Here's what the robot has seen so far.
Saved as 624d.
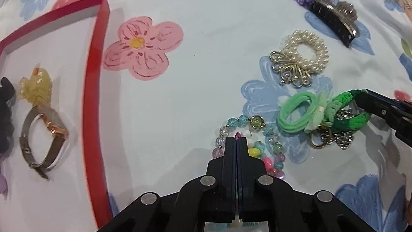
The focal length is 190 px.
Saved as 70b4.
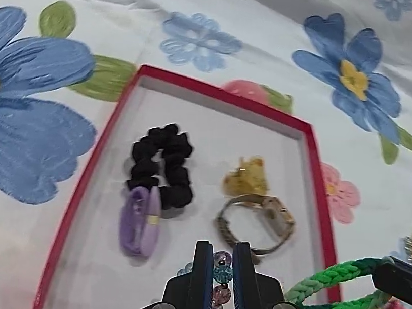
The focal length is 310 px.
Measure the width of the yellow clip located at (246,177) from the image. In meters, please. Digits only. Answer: 0.039
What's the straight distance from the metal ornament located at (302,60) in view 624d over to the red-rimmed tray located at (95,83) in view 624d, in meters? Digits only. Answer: 0.202
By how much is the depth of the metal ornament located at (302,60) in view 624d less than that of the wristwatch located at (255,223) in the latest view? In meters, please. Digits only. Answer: 0.079
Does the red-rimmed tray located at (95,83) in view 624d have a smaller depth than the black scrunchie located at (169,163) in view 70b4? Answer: Yes
